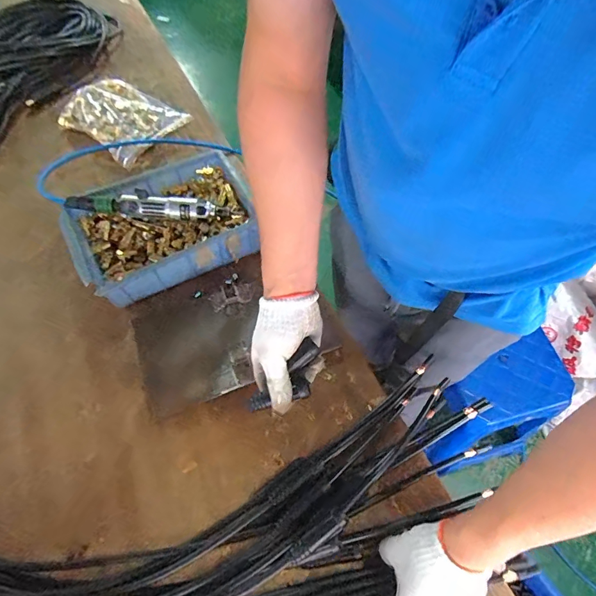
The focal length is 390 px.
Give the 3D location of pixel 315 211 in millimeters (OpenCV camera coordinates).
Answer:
(23, -98, 462)

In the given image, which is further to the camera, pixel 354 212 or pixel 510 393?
pixel 510 393

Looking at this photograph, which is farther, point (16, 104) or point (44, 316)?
point (16, 104)

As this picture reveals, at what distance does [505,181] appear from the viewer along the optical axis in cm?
25.3

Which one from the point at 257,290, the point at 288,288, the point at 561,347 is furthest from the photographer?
the point at 561,347

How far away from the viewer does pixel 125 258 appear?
728 millimetres

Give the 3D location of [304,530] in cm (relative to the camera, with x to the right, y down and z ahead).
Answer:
(0.9, 28.1, 45.7)

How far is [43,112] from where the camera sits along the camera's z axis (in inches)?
39.21

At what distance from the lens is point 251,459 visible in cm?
55.7

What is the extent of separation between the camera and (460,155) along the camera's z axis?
10.36 inches

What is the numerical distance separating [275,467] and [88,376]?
32.2cm

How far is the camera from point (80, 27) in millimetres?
1126

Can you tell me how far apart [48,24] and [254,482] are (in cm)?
122.8

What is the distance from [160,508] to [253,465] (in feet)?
0.426

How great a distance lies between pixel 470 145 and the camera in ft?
0.828

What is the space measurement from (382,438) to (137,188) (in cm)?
59.3

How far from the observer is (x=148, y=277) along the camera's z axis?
659 millimetres

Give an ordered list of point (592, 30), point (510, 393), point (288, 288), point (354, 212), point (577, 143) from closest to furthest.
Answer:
point (592, 30) < point (577, 143) < point (288, 288) < point (354, 212) < point (510, 393)

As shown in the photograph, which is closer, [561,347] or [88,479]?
[88,479]

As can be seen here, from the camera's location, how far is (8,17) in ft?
3.752

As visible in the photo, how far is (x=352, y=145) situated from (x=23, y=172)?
0.811 m

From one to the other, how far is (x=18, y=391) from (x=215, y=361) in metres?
0.283

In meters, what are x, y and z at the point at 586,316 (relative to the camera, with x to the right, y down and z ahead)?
(0.865, 0.056, 1.097)
